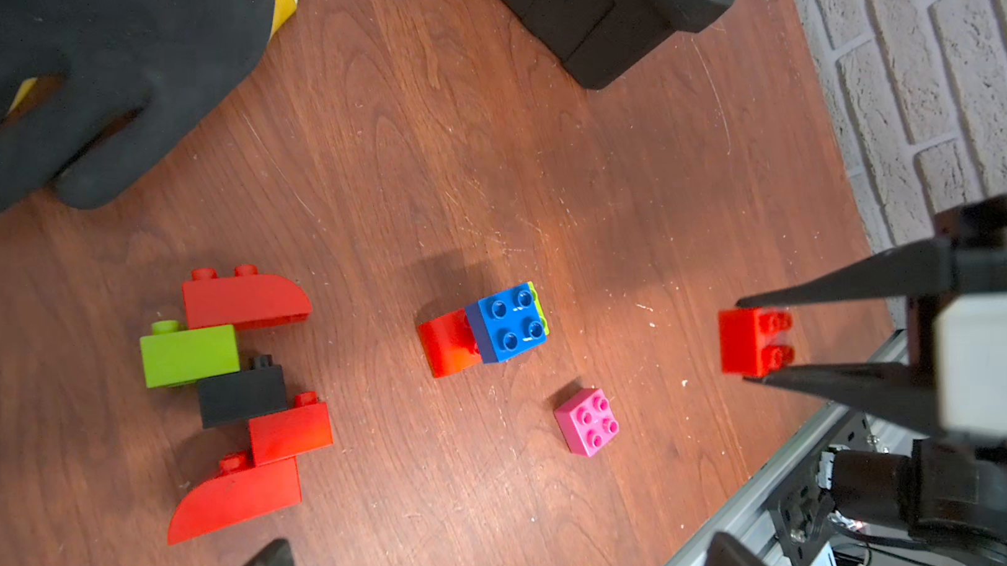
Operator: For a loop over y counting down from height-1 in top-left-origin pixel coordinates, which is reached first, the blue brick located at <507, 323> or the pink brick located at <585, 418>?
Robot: the pink brick
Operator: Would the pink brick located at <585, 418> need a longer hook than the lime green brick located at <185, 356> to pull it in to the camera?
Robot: yes
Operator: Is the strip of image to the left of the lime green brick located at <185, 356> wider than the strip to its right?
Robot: no
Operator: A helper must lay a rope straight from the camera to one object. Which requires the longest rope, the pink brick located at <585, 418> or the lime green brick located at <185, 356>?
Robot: the pink brick
